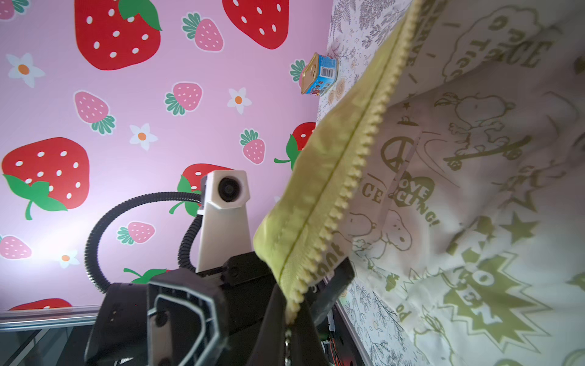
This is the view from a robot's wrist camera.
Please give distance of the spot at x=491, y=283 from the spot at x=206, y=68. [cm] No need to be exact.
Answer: Roughly 61 centimetres
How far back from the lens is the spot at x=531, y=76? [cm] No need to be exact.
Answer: Roughly 12 centimetres
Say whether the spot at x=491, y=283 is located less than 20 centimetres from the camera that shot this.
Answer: Yes
